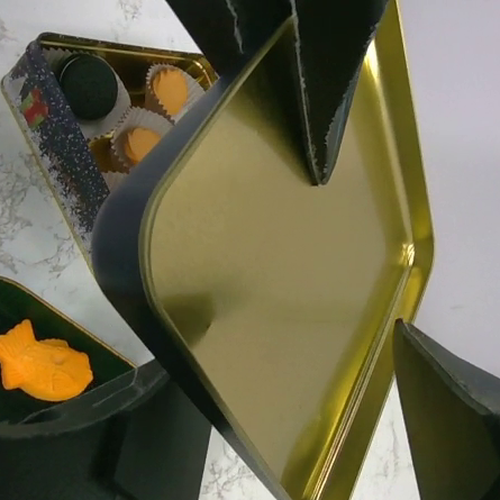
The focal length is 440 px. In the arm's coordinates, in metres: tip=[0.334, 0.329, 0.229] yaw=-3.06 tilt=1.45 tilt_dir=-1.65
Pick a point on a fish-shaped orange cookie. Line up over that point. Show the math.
Fish-shaped orange cookie: pixel (45, 367)
Going straight down, the gripper lands at: (292, 335)
Gap right in the image ≈ -0.007 m
Gap up in the image ≈ 0.022 m, after correcting for the viewing angle (in raw pixels, the point is below the landing spot)
Image right, in the arm's axes = (cos(yaw), sin(yaw)) = (cos(-3.06), sin(-3.06)) = (-0.997, -0.082)
Image up, in the arm's axes = (-sin(yaw), cos(yaw)) = (0.082, -0.997)
Move = gap right * image right + gap up * image up = -0.007 * (-0.997, -0.082) + 0.022 * (0.082, -0.997) = (0.009, -0.021) m
Target = tip + move = (0.334, 0.329) + (0.009, -0.021) = (0.343, 0.308) m
Length of the move = sqrt(0.009^2 + (-0.021)^2) = 0.023 m
Lined up to begin with (within 0.02 m)? 0.023 >= 0.02, so no
